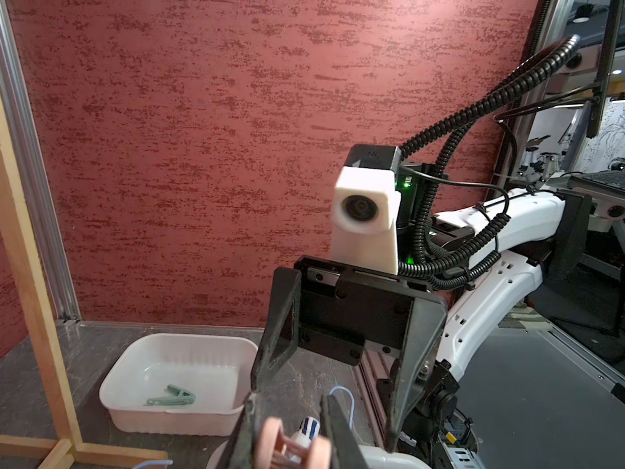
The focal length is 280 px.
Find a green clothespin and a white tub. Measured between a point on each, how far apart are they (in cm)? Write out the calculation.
Green clothespin: pixel (181, 397), depth ~ 49.7 cm
White tub: pixel (206, 364), depth ~ 57.2 cm
Offset across the image ~ 3.5 cm
Depth offset = 57.2 - 49.7 = 7.5 cm
Total distance = sqrt(offset across the image**2 + depth offset**2) = sqrt(3.5**2 + 7.5**2) = 8.3 cm
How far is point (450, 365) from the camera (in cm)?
39.7
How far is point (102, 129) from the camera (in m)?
0.594
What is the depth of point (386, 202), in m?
0.159
